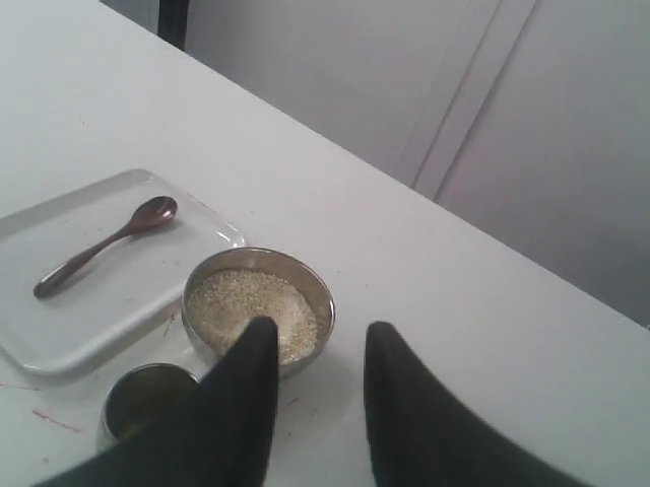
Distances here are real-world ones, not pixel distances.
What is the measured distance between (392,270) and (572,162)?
604mm

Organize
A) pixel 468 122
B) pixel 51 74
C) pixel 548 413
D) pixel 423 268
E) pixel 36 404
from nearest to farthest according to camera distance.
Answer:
pixel 36 404 < pixel 548 413 < pixel 423 268 < pixel 51 74 < pixel 468 122

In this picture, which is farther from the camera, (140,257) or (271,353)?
(140,257)

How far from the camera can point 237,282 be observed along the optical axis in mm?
490

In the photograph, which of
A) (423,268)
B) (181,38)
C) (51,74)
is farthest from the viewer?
(181,38)

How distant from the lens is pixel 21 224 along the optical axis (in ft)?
1.748

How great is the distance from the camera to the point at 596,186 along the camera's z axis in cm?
102.1

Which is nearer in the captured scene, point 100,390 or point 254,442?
point 254,442

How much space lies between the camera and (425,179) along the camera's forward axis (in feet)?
4.033

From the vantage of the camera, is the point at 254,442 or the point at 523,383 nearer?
the point at 254,442

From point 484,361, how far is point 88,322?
0.406m

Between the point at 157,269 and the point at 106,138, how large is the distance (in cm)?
25.9

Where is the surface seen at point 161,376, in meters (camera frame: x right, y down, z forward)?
(-0.124, 0.119, 0.386)

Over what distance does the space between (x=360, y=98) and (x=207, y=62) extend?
514 millimetres

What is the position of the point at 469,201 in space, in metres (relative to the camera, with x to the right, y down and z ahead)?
(0.345, -0.048, 1.189)

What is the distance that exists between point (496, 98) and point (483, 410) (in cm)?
107.2

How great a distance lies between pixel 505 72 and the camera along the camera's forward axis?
3.344 feet

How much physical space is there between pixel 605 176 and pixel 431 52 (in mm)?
435

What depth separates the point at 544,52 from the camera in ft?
3.165

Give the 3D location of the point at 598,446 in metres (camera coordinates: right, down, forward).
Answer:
(0.274, 0.226, 0.505)

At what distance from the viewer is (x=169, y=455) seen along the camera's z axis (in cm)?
6.3

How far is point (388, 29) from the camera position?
1.108 m

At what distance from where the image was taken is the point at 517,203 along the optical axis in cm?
112.7
